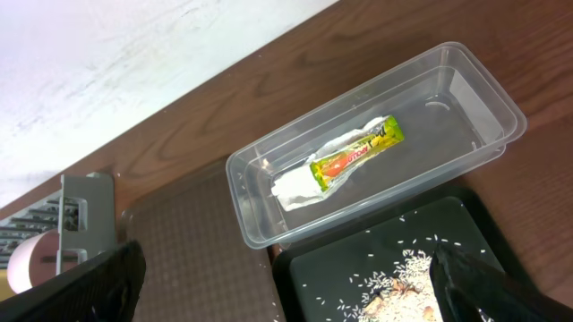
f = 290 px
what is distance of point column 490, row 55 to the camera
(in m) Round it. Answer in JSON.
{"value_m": 0.40}
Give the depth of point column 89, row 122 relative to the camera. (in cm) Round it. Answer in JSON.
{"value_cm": 61}
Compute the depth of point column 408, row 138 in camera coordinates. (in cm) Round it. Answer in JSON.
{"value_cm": 41}
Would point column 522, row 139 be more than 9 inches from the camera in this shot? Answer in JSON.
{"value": true}
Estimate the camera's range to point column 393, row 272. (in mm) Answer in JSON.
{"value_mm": 370}
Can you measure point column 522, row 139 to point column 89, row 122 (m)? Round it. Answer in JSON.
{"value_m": 0.75}
